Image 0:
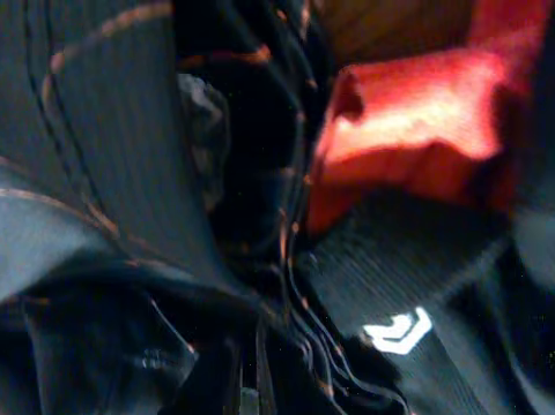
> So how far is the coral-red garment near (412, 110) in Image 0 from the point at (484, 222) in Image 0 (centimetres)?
Going straight from the coral-red garment near (412, 110) in Image 0 to the point at (484, 222) in Image 0 covers 2.3 centimeters.
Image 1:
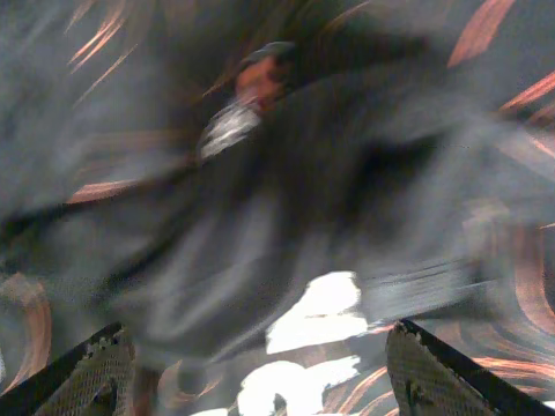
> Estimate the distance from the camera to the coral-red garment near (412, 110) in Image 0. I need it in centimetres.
The z-distance from the camera to the coral-red garment near (412, 110) in Image 0 is 6.1 centimeters.
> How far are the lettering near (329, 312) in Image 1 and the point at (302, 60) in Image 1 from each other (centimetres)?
The point at (302, 60) in Image 1 lies at a distance from the lettering near (329, 312) in Image 1 of about 11.5 centimeters.
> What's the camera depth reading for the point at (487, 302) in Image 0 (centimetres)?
Judging by eye, the point at (487, 302) in Image 0 is 7.1 centimeters from the camera.
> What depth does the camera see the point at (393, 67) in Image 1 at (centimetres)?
The point at (393, 67) in Image 1 is at a depth of 16.8 centimeters.
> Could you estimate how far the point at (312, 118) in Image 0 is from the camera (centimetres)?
The z-distance from the camera to the point at (312, 118) in Image 0 is 6.2 centimeters.
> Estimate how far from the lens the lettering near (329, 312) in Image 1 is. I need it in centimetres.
The camera's distance to the lettering near (329, 312) in Image 1 comes out to 17.6 centimeters.
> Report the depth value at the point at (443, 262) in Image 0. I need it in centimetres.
Judging by eye, the point at (443, 262) in Image 0 is 6.5 centimeters from the camera.
